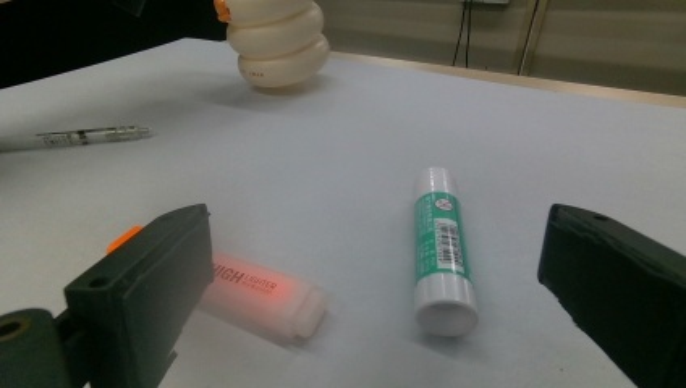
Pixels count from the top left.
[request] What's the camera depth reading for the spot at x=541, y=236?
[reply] 19.6 centimetres
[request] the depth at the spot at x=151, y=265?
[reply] 6.4 centimetres
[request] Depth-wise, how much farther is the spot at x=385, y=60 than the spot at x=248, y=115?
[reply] 19.8 centimetres
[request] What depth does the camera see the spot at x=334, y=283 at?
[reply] 17.5 centimetres
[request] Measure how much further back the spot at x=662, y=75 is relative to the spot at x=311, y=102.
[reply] 82.5 centimetres
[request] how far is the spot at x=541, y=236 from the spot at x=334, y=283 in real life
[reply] 11.9 centimetres
